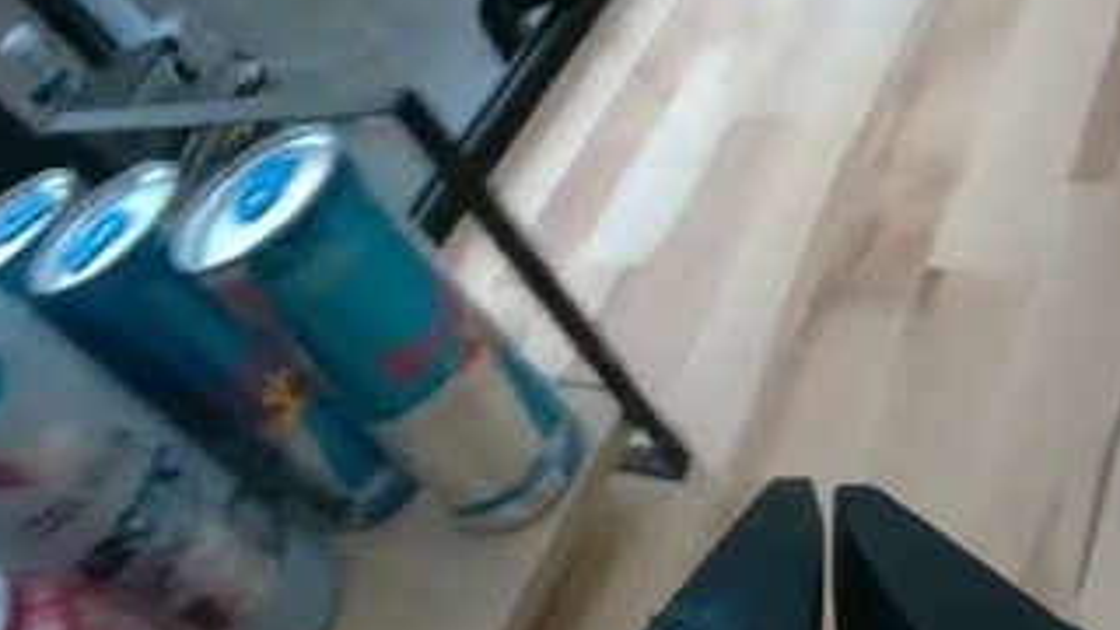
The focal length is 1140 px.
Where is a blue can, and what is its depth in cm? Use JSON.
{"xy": [124, 302], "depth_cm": 32.3}
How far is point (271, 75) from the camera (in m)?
3.099
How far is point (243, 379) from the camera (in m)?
0.350
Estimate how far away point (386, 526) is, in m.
0.401
